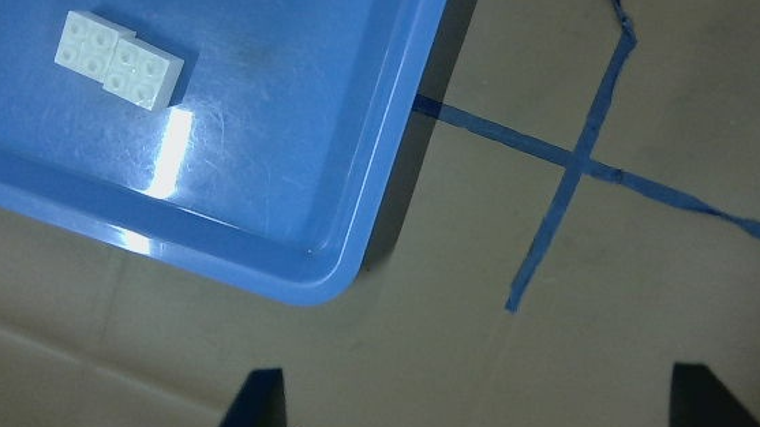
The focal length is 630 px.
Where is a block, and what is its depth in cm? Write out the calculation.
Position in the image: (143, 72)
Edge pixels: (132, 102), (153, 47)
Apparent size = √((153 − 132)² + (102 − 47)²) = 59 px
Physical size ≈ 3.4 cm
Depth = focal length × physical size / apparent size = 630 × 3.4 / 59 = 36.3 cm
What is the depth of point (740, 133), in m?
0.365
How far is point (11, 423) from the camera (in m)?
0.439
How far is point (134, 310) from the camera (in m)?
0.417
